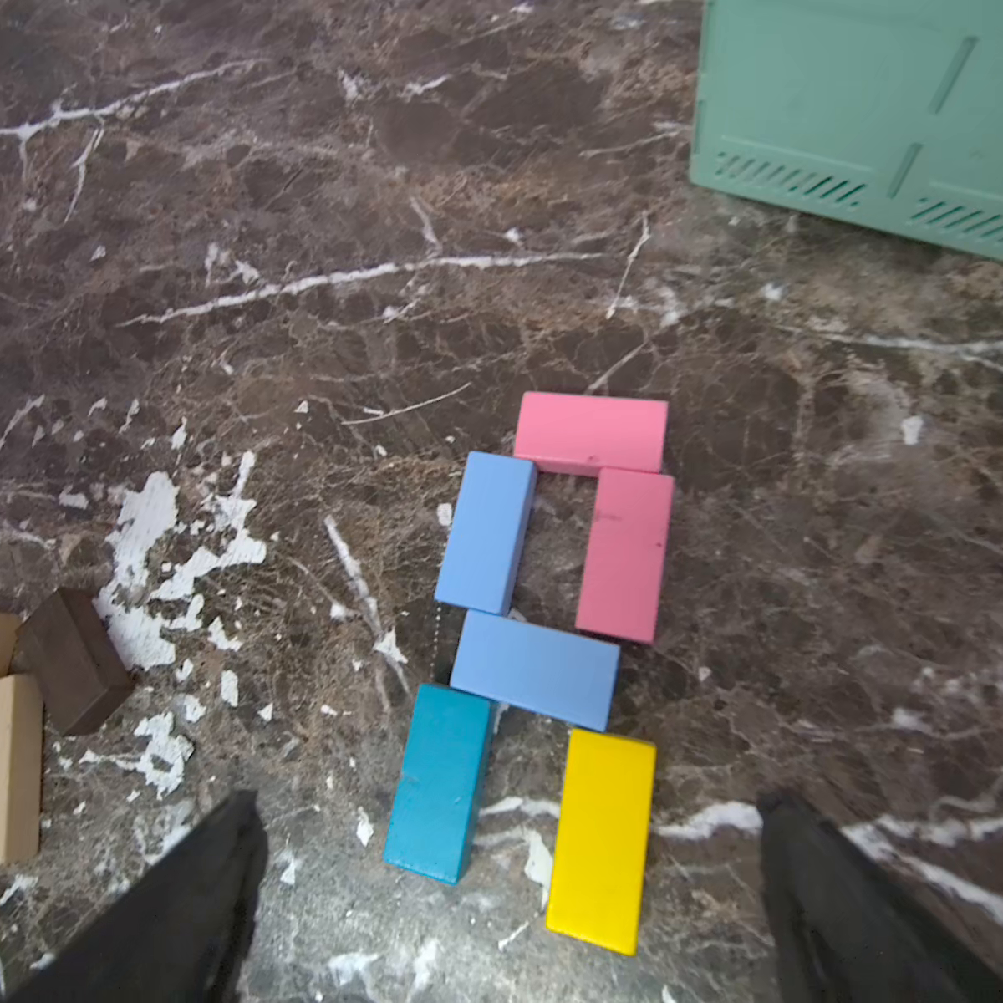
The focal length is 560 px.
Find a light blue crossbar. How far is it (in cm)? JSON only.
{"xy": [532, 669], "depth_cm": 21.2}
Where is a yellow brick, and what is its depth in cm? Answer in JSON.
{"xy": [603, 841], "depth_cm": 19.3}
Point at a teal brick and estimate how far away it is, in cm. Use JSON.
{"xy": [440, 782], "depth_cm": 20.9}
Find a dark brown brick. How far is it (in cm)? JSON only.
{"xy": [76, 661], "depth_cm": 25.6}
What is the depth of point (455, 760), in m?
0.210
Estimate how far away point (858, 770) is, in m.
0.194
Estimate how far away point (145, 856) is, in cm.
24.1
